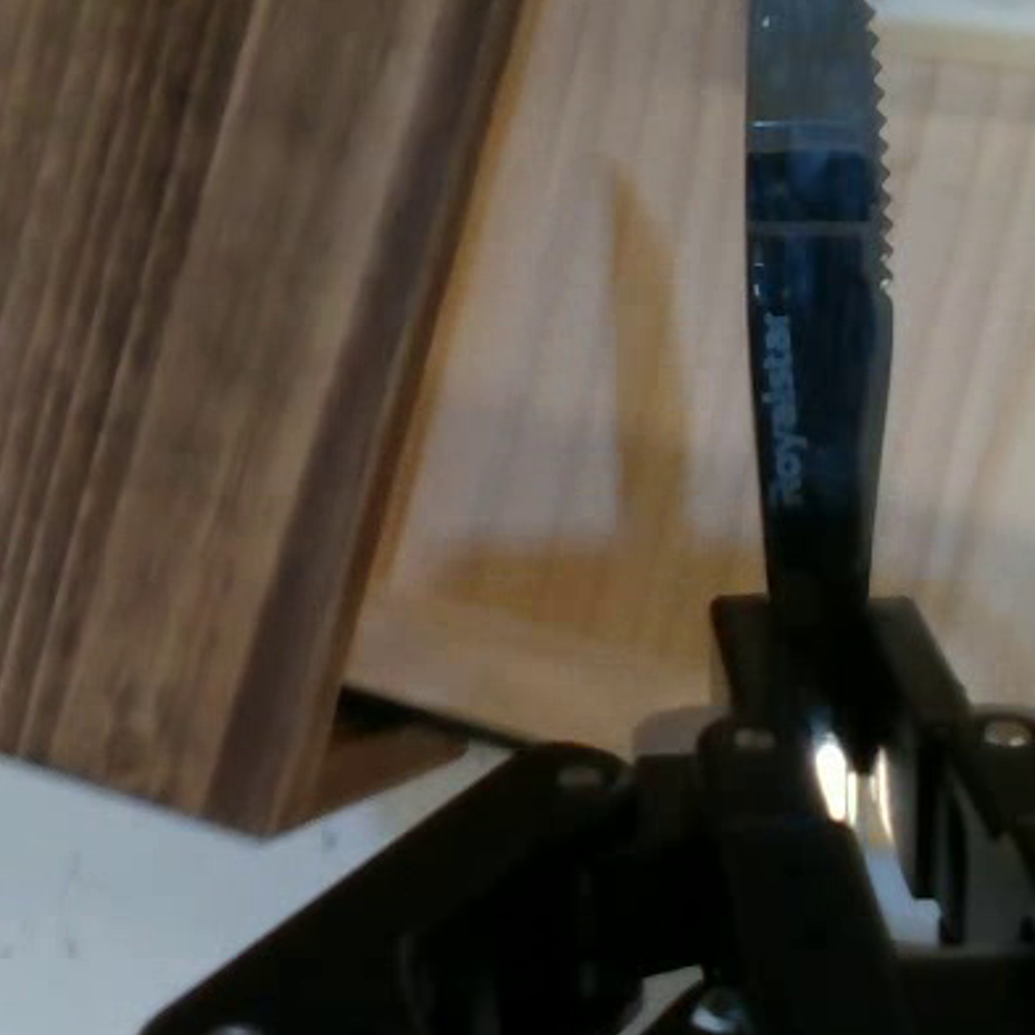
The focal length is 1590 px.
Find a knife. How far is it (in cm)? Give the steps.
Position in the image: (822, 319)
Edge pixels: (747, 198), (884, 194)
Size in the image = √((884 - 747)² + (198 - 194)²) = 137 px
Physical size ≈ 1.4 cm
Depth = focal length · physical size / size in the image = 1590 · 1.4 / 137 = 16.2 cm
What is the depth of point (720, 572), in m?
0.40
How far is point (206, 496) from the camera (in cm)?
31.4
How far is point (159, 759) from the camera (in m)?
0.31
